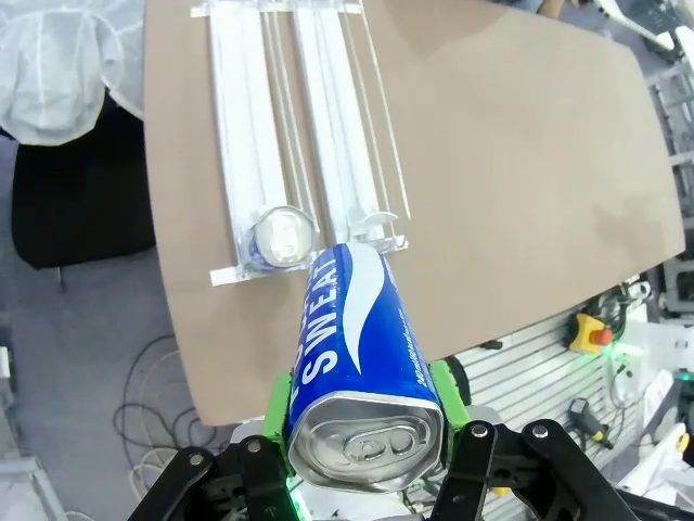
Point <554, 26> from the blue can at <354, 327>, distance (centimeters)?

roughly 89 cm

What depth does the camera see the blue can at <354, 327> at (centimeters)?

roughly 13 cm

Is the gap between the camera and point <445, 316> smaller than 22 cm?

no

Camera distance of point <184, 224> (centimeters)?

roughly 41 cm

